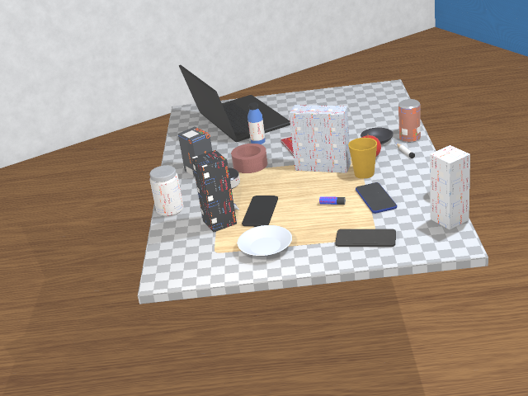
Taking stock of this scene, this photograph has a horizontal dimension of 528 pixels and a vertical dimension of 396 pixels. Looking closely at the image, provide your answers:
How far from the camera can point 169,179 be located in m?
2.18

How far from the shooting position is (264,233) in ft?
6.82

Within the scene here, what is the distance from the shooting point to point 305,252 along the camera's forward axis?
2.00m

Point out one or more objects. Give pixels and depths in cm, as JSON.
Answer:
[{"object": "box", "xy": [320, 138], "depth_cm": 230.1}]

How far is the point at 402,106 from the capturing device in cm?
241.0

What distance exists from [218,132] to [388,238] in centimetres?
89.9

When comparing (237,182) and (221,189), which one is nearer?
(221,189)

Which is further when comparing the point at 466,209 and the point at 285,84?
the point at 285,84

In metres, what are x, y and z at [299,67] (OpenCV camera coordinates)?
(0.244, -0.888, 5.345)

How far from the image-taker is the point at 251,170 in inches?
94.40

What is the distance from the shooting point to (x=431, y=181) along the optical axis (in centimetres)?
200.3

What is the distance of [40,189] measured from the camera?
14.010 ft

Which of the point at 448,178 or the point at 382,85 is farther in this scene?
the point at 382,85

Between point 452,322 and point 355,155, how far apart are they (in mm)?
1012

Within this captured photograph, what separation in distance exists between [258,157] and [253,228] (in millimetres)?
363

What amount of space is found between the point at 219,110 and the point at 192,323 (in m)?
0.96

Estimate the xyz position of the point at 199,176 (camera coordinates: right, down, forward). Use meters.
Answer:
(-0.171, -0.058, 2.081)

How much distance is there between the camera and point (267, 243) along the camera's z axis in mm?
2046
